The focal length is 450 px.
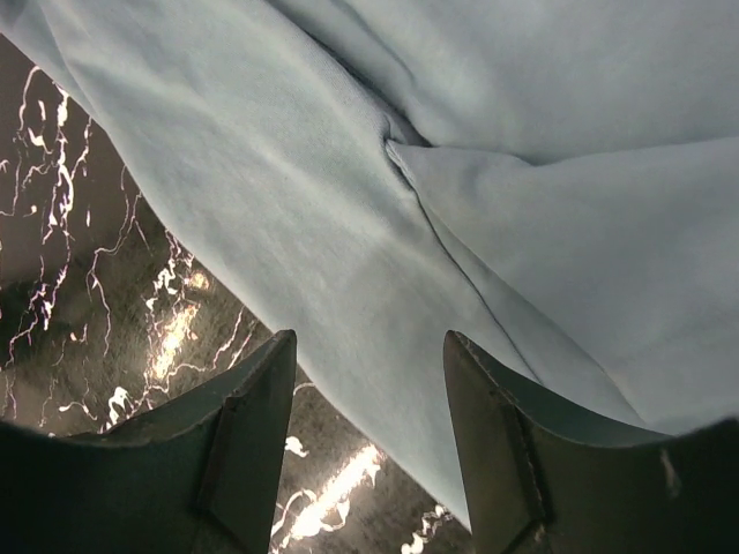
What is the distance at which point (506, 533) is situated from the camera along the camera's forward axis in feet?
0.27

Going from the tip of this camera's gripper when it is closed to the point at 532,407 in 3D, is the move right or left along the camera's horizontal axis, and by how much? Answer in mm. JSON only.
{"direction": "right", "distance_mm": 31}

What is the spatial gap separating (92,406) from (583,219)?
347mm

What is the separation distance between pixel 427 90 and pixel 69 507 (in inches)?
6.17

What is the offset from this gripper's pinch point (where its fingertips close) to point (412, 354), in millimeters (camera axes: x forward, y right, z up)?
(40, 18, -11)

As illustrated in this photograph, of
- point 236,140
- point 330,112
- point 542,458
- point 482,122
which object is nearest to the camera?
point 542,458

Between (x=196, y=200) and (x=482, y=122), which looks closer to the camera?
(x=482, y=122)

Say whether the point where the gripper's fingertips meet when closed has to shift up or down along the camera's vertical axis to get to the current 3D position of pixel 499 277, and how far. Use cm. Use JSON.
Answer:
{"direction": "up", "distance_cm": 2.1}

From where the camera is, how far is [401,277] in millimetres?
185

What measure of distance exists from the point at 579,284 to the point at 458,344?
53 mm

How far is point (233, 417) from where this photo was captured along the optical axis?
83 mm

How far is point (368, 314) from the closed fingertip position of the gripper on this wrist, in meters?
0.04

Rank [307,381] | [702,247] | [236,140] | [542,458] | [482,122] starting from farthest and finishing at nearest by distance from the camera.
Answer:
1. [307,381]
2. [236,140]
3. [482,122]
4. [702,247]
5. [542,458]

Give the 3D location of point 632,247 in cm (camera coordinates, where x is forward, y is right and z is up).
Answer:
(14.4, 8.3, 1.1)

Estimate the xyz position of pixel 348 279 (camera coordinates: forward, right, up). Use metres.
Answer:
(0.195, -0.011, 0.001)

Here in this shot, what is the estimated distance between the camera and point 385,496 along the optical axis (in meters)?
0.22

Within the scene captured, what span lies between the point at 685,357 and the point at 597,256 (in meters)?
0.04

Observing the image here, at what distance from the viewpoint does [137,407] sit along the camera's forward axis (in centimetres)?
30.0

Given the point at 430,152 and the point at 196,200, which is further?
the point at 196,200

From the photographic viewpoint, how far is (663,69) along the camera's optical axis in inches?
5.11

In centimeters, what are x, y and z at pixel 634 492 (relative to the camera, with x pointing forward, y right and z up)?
(4.7, 2.8, -2.2)

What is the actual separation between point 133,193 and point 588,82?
0.23 m

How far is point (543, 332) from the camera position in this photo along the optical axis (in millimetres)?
164

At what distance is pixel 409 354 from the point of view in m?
0.19

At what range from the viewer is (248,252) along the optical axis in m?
0.21

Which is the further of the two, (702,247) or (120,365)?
(120,365)

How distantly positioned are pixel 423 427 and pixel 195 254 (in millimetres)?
132
